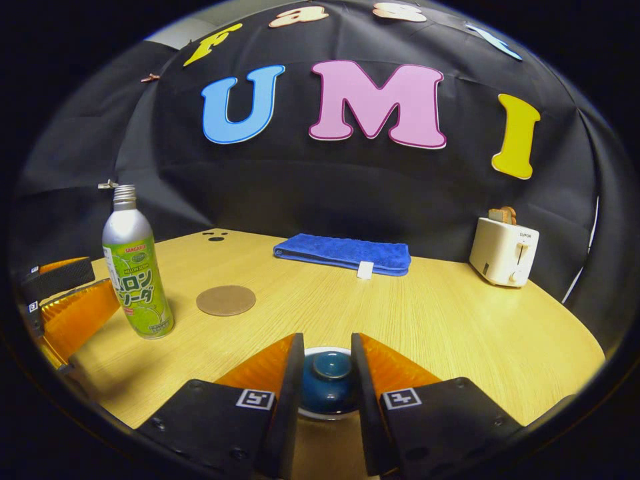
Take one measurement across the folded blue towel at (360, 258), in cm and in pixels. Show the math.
Real size ≈ 37.6 cm
Edge pixels: (273, 250), (410, 263)
Size in pixels = √((410 − 273)² + (263 − 250)²) = 138 px
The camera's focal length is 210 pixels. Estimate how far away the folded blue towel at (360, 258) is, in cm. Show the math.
Distance from the camera = focal length × real size / size in pixels = 210 × 37.6 / 138 = 57.2 cm
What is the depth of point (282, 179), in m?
0.655
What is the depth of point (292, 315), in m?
0.300
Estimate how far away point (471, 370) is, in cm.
16.6
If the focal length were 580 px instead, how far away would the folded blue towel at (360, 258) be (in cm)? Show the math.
Distance from the camera = focal length × real size / size in pixels = 580 × 37.6 / 138 = 158.0 cm
